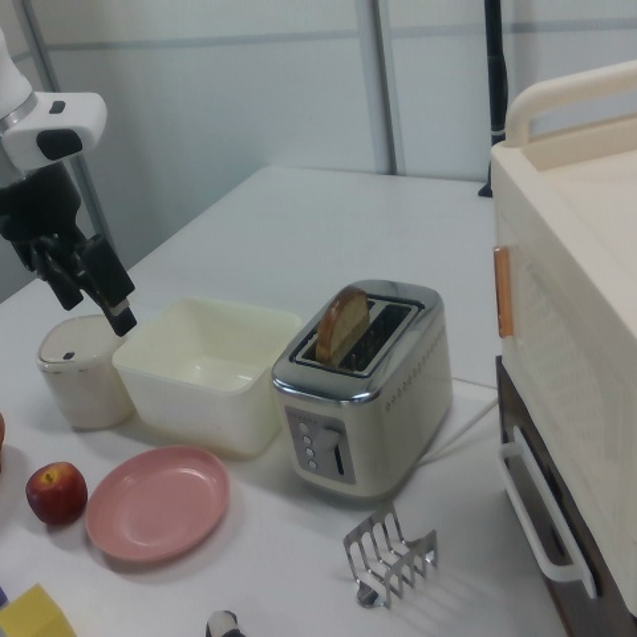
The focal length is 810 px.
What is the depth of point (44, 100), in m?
0.634
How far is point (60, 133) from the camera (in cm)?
60.7
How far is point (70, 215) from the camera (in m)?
0.667
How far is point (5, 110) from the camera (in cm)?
59.9
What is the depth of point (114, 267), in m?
0.667
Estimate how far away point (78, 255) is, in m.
0.650
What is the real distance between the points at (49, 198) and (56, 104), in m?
0.074
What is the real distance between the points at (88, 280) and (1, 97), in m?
0.167
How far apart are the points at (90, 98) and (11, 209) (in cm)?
10.8
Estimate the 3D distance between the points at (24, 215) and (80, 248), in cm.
5.1
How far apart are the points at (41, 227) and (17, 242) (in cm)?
2.6
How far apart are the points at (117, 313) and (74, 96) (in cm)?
18.4
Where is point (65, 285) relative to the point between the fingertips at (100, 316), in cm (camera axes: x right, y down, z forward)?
-3.6, -2.9, 1.7
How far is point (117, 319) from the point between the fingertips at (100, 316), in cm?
5.8
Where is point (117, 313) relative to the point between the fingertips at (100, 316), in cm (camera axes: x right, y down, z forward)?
2.5, -0.2, -5.8
